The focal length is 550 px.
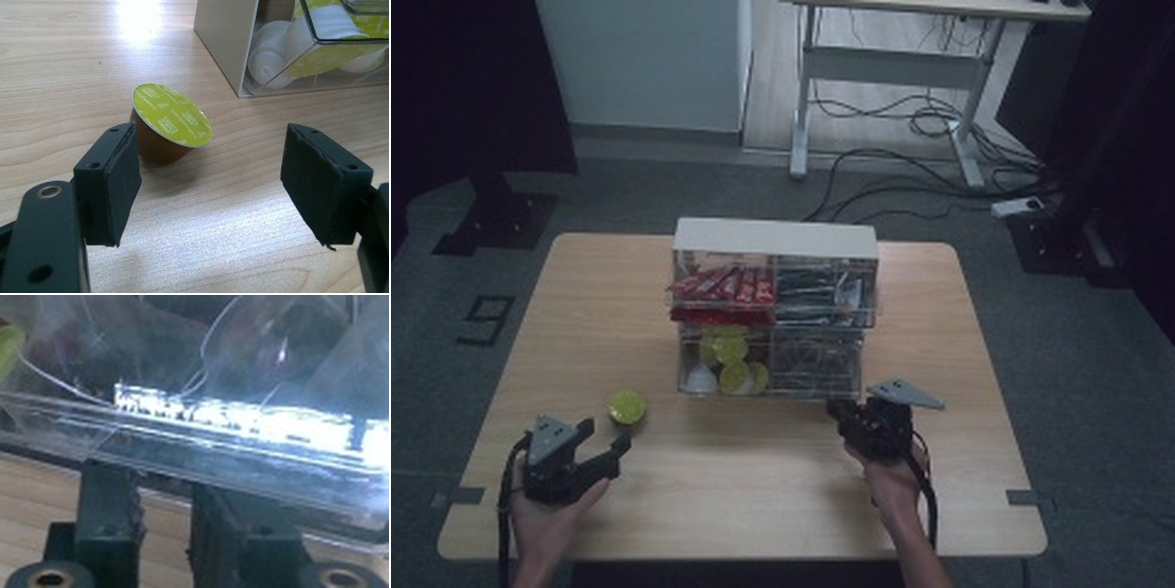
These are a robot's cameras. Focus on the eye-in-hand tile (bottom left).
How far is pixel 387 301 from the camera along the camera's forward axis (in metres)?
0.131

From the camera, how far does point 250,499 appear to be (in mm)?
90

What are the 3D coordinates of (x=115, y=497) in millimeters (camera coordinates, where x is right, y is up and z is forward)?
(-13, -9, 89)

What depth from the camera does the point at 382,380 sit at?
12.0 centimetres

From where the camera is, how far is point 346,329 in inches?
4.75

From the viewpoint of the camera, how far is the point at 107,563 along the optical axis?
76mm

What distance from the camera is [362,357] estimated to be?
12.3 cm

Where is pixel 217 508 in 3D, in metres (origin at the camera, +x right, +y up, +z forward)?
(0.003, -0.011, 0.089)

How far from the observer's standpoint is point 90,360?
0.146m

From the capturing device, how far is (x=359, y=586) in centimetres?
7.3

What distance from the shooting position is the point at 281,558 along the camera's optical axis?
0.078 m
